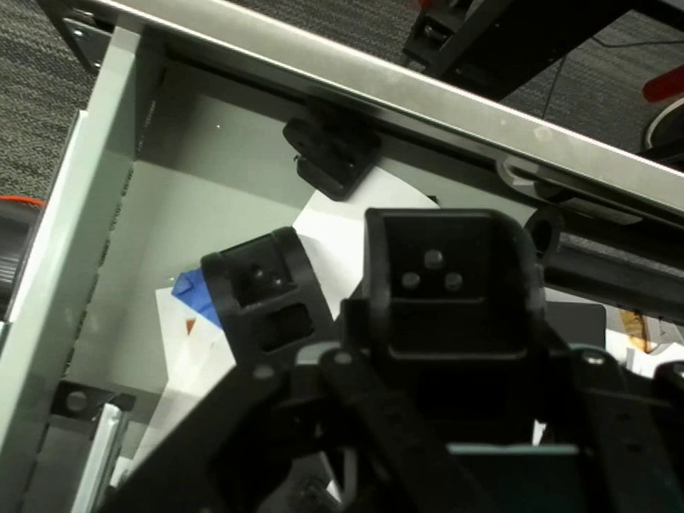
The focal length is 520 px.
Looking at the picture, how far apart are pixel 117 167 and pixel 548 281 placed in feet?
0.72

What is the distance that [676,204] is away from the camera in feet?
0.77

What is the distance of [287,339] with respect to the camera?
0.727ft

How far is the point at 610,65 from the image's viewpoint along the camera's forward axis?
113.6 cm

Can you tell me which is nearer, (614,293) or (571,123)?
(614,293)

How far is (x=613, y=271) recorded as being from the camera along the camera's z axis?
267 mm

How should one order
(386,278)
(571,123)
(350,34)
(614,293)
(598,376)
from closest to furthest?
(598,376)
(386,278)
(614,293)
(350,34)
(571,123)

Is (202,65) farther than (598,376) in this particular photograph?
Yes

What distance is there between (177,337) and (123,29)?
5.41 inches

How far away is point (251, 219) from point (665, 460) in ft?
0.69

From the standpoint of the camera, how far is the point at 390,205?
0.28m

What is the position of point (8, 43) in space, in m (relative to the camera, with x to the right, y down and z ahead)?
(-0.572, -0.366, 0.900)

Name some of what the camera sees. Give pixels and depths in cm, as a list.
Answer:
- black bracket [343, 159]: 26.4 cm

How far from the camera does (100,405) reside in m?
0.23

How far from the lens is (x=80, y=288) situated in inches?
9.01

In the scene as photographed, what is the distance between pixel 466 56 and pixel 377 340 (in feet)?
1.57

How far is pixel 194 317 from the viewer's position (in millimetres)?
256

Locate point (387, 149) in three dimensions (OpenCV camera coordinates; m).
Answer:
(0.025, -0.057, 0.280)
